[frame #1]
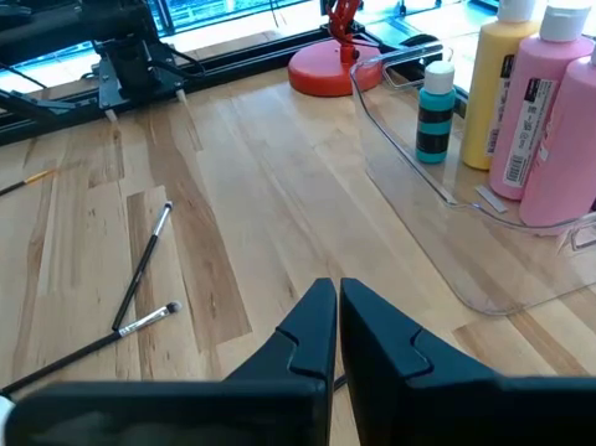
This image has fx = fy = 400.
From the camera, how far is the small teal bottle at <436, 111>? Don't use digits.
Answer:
Thirty-nine centimetres.
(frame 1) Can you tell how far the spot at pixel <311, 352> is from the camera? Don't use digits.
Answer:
Six centimetres.
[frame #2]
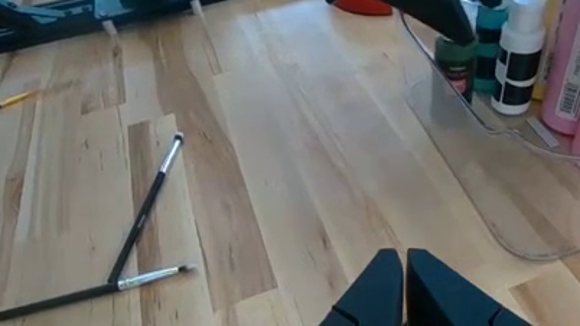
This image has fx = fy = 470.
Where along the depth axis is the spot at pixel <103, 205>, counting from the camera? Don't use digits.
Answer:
Forty centimetres.
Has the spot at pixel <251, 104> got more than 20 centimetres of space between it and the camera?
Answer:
Yes.
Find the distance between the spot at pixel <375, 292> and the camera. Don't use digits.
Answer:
Eight centimetres.
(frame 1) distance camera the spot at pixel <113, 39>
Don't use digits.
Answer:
Fifty-five centimetres.
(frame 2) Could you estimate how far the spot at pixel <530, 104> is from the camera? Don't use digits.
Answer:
Forty centimetres.
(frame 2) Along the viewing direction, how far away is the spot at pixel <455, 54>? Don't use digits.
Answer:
Thirty-five centimetres.
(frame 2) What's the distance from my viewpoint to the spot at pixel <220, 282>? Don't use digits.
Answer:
Thirty-two centimetres.
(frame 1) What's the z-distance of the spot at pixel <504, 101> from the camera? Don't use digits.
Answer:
Thirty-five centimetres.
